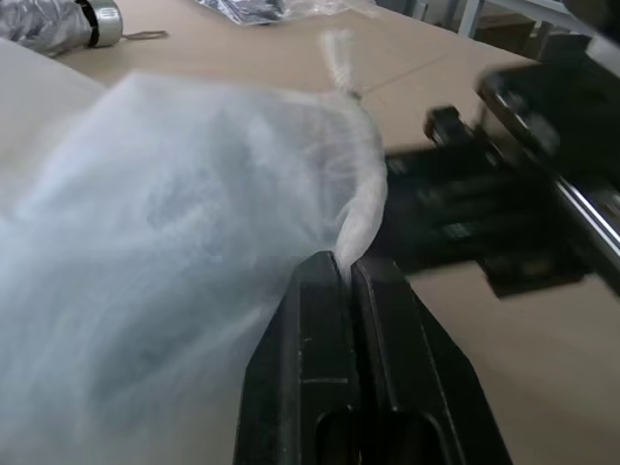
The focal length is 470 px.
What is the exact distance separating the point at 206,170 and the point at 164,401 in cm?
5.2

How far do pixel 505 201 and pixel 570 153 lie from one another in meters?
0.02

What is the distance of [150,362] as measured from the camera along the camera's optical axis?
7.8 centimetres

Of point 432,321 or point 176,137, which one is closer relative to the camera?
point 432,321

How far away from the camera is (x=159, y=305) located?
81 millimetres

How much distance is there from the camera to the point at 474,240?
11.8 cm

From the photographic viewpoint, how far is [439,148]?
13.1 centimetres

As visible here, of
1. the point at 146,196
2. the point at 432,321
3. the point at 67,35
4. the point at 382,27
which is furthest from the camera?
the point at 382,27

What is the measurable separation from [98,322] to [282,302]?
3.1cm

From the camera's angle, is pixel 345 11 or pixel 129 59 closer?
pixel 129 59

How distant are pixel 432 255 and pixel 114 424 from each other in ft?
0.26

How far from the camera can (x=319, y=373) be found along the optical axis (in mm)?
61

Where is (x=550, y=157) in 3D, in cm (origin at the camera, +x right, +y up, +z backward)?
(5.7, 1.8, -11.1)

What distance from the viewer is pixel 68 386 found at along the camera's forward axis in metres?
0.07

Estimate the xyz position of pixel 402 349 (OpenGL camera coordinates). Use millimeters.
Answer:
(13, -16, -66)

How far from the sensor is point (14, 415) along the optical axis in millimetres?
71

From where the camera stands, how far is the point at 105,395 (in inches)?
2.90

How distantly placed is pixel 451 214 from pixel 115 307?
0.268 ft

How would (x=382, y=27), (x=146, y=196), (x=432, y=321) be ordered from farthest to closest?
(x=382, y=27) → (x=146, y=196) → (x=432, y=321)

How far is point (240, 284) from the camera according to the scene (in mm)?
92

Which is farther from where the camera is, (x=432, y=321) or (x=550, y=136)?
(x=550, y=136)

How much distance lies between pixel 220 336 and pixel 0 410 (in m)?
0.04

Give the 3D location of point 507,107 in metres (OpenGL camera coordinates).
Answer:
(0.051, 0.033, -0.122)
